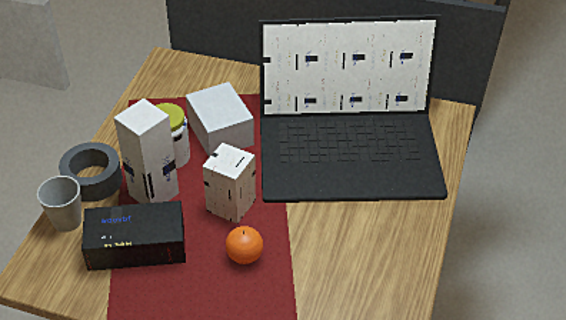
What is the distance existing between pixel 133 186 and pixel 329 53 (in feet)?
1.487

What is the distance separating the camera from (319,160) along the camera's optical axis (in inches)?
57.17

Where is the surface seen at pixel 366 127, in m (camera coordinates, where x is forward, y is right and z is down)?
(1.517, 0.164, -0.063)

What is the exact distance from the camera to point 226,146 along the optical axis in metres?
1.324

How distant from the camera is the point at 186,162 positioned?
1451 millimetres

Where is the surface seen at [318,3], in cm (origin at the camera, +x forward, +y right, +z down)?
(165.1, 7.3, -33.5)

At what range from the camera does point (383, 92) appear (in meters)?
1.519

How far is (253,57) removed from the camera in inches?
71.05

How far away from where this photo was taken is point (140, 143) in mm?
1243

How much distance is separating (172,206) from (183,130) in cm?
16.6

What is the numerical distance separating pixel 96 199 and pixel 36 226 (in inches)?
4.74

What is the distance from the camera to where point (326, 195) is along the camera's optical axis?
139.0 cm

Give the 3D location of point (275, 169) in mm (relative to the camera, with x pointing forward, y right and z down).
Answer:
(1434, -16, 18)

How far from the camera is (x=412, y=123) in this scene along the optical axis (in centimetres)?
152.8

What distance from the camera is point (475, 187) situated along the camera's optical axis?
2516mm
